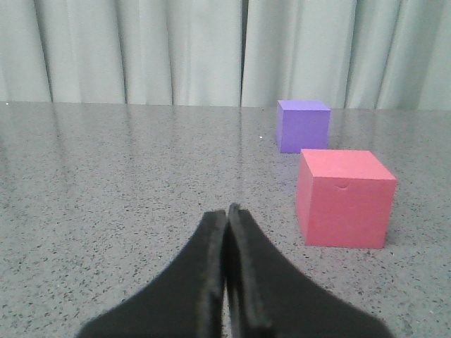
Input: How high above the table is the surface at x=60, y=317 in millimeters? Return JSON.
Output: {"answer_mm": 0}
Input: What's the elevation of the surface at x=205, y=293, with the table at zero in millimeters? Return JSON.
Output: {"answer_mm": 114}
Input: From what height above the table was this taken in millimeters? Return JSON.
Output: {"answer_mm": 165}
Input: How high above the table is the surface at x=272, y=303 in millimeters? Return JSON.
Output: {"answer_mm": 115}
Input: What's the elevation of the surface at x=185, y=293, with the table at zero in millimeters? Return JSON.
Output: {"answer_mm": 115}
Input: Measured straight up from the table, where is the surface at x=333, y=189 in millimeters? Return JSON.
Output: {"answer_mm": 51}
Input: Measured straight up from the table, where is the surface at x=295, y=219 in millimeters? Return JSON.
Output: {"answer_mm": 0}
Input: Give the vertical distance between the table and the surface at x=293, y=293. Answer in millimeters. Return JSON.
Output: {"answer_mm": 114}
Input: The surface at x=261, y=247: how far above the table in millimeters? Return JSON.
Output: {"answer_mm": 110}
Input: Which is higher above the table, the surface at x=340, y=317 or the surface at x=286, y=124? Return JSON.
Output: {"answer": "surface at x=340, y=317"}
